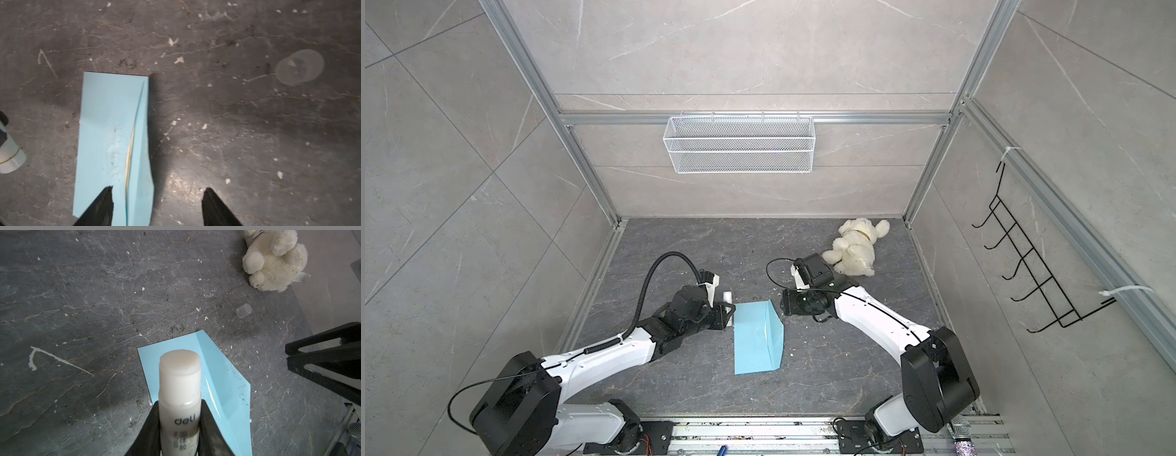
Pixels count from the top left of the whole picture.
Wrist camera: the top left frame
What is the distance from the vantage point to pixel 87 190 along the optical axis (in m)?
0.226

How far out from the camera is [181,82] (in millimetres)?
189

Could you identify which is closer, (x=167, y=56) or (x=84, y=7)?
(x=167, y=56)

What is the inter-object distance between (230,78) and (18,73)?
0.375 metres

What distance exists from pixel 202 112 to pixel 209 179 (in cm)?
7.4

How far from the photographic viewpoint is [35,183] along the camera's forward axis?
0.253 m

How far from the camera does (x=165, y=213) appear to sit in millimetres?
203

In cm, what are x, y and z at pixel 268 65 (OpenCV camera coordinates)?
(8.9, -4.6, 17.1)

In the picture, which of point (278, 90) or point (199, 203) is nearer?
point (278, 90)

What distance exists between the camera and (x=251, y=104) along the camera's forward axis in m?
0.176

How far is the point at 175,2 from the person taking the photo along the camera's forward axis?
0.605 ft

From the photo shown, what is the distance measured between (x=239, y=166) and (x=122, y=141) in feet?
0.490

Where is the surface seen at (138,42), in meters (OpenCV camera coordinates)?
(-0.057, -0.089, 0.197)

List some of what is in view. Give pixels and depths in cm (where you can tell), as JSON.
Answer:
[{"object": "clear glue cap", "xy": [300, 67]}, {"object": "letter", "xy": [130, 149], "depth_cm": 20.6}, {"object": "envelope", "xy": [105, 124], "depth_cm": 21.3}]

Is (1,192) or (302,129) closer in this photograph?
(302,129)

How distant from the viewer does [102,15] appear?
205mm

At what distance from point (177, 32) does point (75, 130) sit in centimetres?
20.8

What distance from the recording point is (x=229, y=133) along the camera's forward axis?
182 mm
